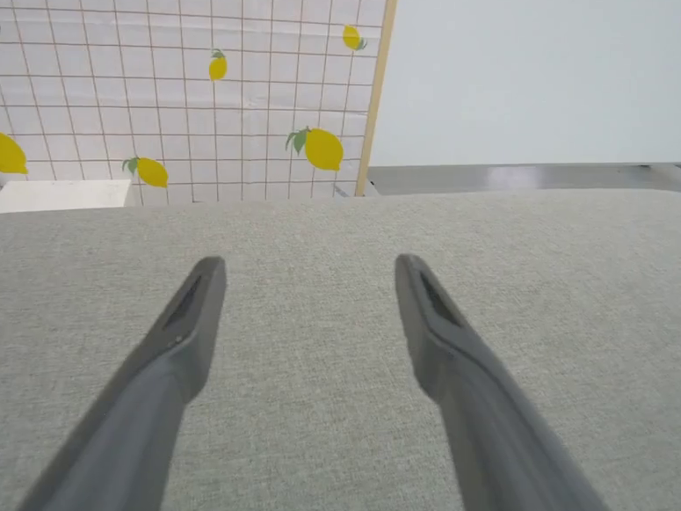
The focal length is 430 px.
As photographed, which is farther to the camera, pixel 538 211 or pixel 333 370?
pixel 538 211

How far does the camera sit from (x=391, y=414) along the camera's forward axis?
0.20m

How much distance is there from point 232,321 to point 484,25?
97.5cm

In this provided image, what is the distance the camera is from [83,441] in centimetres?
5.9

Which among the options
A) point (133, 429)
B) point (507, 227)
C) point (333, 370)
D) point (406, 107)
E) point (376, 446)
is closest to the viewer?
point (133, 429)

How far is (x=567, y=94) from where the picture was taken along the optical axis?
112.8cm

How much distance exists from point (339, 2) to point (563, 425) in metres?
0.69

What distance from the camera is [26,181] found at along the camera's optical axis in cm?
70.9

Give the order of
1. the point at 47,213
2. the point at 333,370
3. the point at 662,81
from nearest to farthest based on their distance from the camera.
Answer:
the point at 333,370, the point at 47,213, the point at 662,81

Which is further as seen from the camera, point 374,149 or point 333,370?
point 374,149

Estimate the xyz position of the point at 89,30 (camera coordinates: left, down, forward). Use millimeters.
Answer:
(382, -344, 604)

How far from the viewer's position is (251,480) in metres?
0.17

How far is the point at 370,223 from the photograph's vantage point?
13.30 inches

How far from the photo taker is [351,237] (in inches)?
12.53

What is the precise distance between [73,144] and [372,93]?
53.8cm

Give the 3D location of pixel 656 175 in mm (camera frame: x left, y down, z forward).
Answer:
(-965, -248, 1412)

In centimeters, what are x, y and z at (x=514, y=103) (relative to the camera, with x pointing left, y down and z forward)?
(-42.3, -37.6, 110.1)

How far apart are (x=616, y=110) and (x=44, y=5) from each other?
1.32 meters

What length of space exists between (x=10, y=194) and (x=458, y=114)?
0.96m

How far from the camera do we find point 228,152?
78.4 cm

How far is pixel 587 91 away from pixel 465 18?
0.42m

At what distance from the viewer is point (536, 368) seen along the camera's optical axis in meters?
0.24
